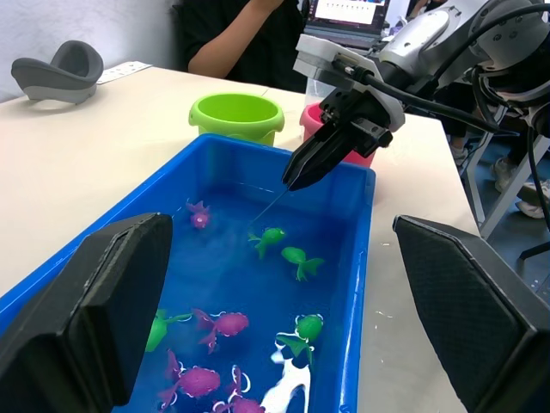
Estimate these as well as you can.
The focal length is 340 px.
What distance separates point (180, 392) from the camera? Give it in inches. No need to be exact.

8 in.

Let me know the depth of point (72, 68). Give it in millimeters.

620 mm.

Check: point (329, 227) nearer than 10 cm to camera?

No.

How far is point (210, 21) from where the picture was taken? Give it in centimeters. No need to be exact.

87 cm.

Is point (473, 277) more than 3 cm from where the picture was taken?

Yes.

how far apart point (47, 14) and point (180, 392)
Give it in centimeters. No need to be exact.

74 cm.

